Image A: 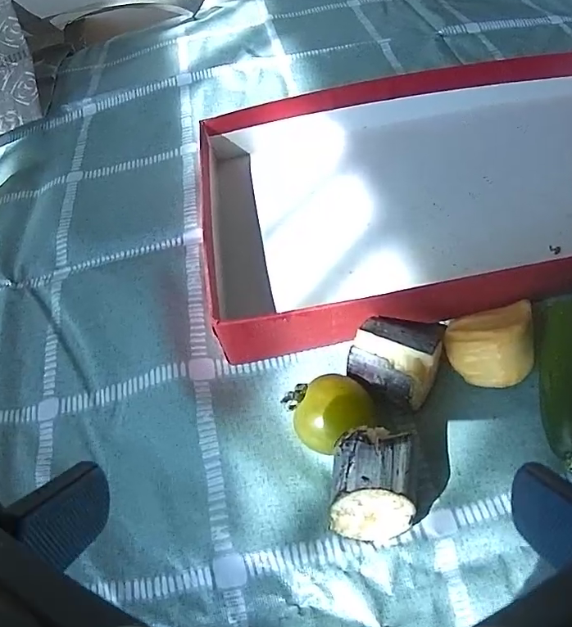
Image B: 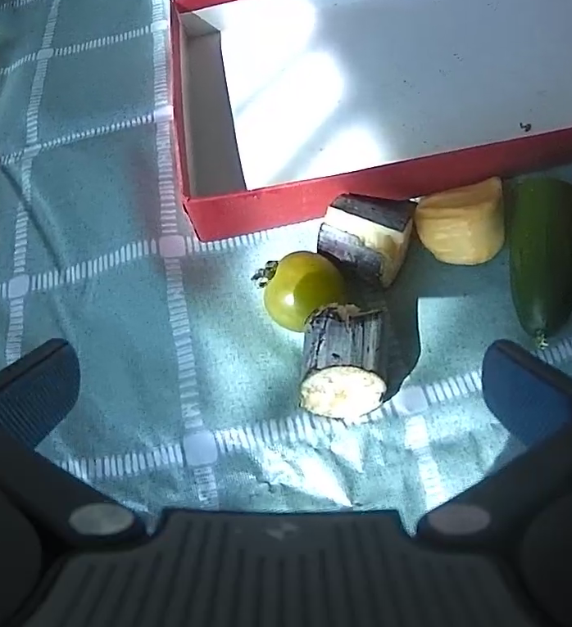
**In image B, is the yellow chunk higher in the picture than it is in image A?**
yes

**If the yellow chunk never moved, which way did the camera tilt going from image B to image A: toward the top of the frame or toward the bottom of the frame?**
toward the top of the frame

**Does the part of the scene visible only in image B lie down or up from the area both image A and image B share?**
down

